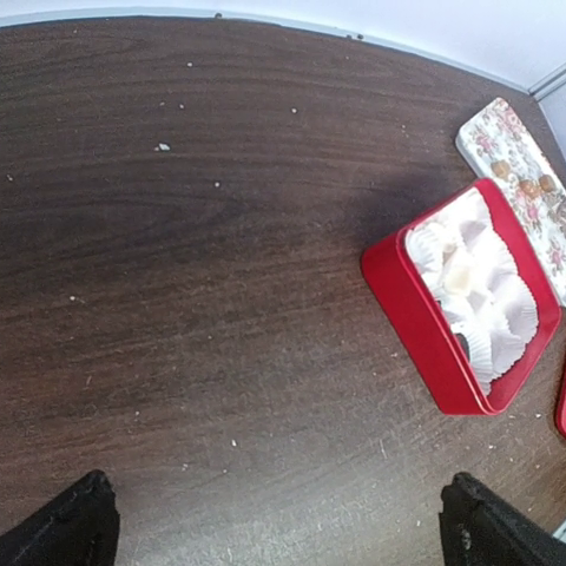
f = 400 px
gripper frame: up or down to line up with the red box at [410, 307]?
Move the gripper down.
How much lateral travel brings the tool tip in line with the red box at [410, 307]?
Around 4.2 in to the right.
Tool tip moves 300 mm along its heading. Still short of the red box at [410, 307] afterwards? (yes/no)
no
